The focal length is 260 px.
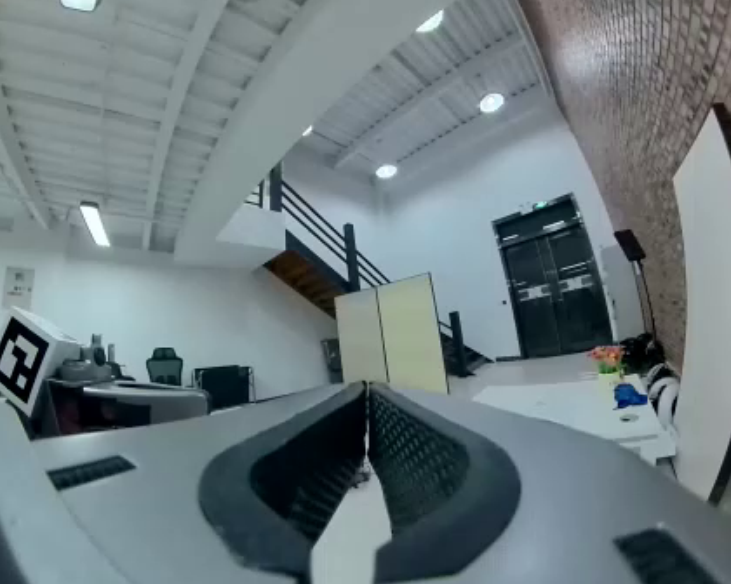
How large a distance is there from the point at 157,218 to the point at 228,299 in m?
1.938

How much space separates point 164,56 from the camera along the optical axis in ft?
3.378

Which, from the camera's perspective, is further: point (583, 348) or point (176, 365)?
point (583, 348)

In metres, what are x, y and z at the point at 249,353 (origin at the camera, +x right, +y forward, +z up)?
(-2.088, 4.552, -1.152)

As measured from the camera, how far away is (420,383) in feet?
11.133

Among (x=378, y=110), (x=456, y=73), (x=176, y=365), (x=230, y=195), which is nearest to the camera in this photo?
(x=230, y=195)

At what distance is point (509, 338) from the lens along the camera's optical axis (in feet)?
18.366

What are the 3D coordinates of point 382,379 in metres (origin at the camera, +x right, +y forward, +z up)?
(0.239, 3.796, -1.292)

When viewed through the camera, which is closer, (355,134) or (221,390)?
(221,390)

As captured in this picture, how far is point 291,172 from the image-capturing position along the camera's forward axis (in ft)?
18.404

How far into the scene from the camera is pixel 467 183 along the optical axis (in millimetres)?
6149

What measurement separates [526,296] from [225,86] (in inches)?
249.00

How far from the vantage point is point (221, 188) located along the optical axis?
81.83 inches

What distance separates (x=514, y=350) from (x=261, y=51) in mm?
6604

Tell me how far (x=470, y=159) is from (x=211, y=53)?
255.40 inches

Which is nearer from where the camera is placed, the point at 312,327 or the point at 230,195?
the point at 230,195

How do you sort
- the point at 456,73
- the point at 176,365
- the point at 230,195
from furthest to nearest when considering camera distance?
the point at 456,73 → the point at 176,365 → the point at 230,195

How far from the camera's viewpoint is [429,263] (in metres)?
6.962

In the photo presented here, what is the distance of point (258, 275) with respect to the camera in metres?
4.967

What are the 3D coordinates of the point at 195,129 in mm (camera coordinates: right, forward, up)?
(-1473, 1754, 1352)

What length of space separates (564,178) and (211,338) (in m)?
7.711

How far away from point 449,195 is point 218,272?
19.096 ft

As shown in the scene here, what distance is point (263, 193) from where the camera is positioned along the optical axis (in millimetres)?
3905
